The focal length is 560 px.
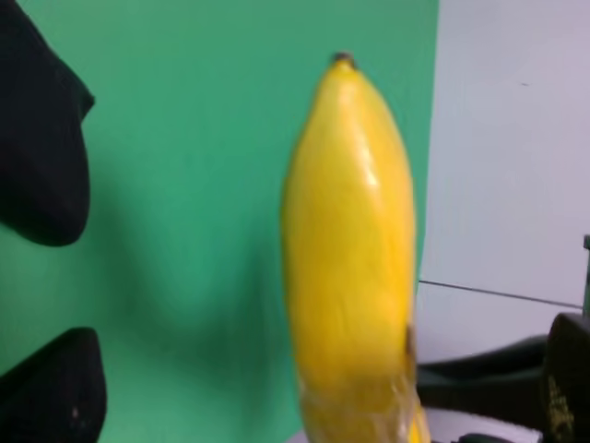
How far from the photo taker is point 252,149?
0.344 metres

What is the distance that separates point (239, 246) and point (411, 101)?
0.996 feet

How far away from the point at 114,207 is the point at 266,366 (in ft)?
0.574

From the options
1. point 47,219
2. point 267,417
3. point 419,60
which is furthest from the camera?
point 419,60

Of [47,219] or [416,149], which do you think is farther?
[416,149]

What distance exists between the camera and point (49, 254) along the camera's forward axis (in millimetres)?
230

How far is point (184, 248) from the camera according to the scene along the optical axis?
0.300 metres

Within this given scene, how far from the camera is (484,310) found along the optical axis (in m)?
0.624

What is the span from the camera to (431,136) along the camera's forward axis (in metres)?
0.627

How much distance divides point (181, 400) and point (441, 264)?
405 millimetres

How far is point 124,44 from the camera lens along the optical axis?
0.254 meters

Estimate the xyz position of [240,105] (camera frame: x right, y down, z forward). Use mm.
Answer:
(-32, -66, 330)

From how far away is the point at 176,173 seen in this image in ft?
0.951

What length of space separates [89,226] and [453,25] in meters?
0.490

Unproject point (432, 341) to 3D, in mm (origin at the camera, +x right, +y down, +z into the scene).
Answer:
(162, 143, 655)

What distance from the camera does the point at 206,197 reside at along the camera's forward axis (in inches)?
12.27

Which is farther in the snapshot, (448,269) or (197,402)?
(448,269)
